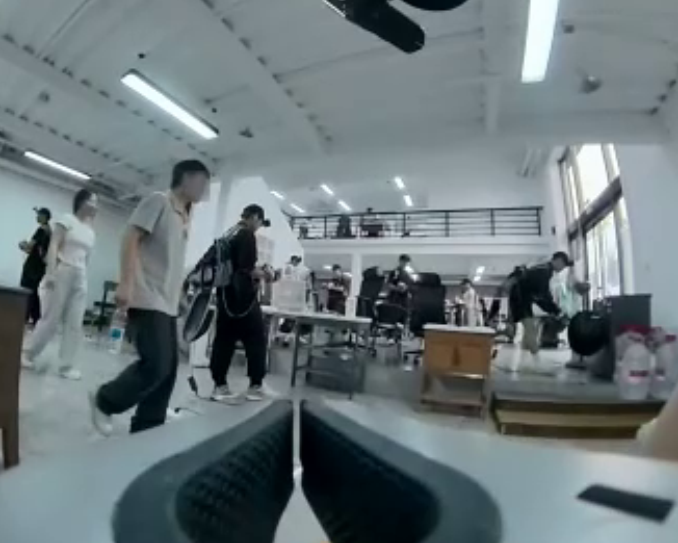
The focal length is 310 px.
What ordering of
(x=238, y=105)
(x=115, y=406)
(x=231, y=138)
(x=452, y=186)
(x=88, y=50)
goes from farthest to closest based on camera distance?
(x=452, y=186) > (x=231, y=138) > (x=238, y=105) > (x=88, y=50) > (x=115, y=406)

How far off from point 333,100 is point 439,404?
3.15m

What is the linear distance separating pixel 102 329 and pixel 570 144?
22.631 feet

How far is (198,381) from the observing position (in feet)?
9.05

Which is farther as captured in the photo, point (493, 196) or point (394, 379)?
point (493, 196)

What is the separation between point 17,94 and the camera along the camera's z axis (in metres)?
2.25

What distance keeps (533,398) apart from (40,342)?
415.0 centimetres

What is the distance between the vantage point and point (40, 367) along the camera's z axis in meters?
1.96

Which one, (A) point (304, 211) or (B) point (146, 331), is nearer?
(B) point (146, 331)

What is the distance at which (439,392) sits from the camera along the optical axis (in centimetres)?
294.1

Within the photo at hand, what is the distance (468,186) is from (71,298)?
23.619 ft

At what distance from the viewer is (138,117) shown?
3.08 metres

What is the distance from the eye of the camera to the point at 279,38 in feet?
6.84

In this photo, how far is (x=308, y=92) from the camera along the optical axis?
279.8 centimetres

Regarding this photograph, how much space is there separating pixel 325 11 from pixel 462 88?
1475mm

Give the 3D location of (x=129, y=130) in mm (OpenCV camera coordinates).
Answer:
(-2739, -1870, 3318)

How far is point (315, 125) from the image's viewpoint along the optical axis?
3389 millimetres

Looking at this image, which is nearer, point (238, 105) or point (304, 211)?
point (238, 105)

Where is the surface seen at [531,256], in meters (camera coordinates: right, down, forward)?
(4.280, -0.263, 6.566)

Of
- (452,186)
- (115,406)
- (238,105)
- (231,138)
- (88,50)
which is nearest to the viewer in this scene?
(115,406)

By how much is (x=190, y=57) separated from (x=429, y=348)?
338.4cm

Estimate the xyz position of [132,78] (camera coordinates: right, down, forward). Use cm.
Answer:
(-172.9, -165.2, 200.7)

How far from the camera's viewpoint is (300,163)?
3809 mm
